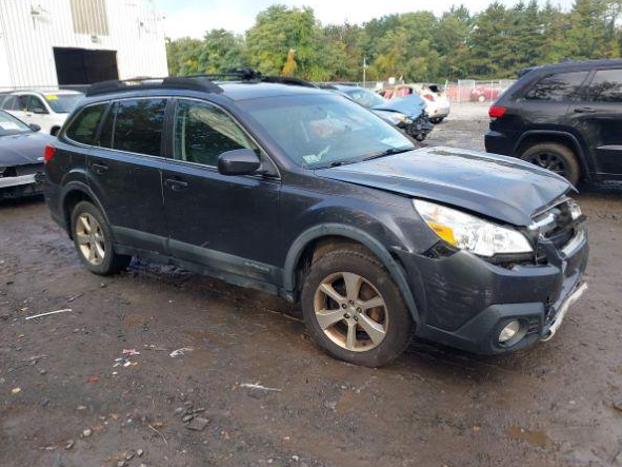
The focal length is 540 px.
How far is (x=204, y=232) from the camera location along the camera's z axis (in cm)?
413

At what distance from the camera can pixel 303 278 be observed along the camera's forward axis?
373 cm

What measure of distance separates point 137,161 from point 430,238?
2665 millimetres

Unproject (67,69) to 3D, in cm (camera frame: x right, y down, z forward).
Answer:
(-1459, -985, 3291)

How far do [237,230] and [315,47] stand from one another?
65.1 metres

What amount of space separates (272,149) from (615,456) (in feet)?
8.75

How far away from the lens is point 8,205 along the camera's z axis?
29.1 feet

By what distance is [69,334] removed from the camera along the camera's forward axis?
4174mm

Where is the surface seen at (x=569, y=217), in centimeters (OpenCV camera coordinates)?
(170, -10, 353)

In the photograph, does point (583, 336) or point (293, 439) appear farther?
point (583, 336)

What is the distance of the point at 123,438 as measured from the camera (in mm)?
2914

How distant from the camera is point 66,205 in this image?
5.48 metres

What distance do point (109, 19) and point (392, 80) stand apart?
83.5 ft

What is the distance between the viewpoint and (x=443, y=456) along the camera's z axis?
105 inches

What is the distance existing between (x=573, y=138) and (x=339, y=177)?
4.98 m

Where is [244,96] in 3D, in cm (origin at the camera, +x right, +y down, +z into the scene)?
(-50, -103, 411)

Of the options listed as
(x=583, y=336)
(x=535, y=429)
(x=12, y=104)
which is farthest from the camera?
(x=12, y=104)

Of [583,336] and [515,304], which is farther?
[583,336]

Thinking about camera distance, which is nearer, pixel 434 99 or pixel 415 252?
pixel 415 252

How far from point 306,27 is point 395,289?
64449 millimetres

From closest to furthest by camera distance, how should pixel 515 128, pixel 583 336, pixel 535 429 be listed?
pixel 535 429
pixel 583 336
pixel 515 128

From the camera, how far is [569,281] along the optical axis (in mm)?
3348

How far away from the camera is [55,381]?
3.52m
